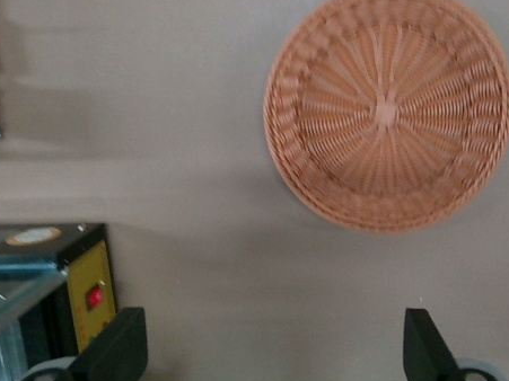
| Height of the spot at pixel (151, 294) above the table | 0.000 m. |
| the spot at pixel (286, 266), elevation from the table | 0.000 m. |
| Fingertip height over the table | 0.425 m. |
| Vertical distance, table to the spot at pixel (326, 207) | 0.053 m. |
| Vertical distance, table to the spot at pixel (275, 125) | 0.052 m. |
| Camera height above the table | 0.573 m. |
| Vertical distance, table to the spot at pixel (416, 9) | 0.035 m. |
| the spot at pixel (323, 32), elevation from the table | 0.036 m. |
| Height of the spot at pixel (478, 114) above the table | 0.027 m. |
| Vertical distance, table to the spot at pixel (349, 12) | 0.040 m. |
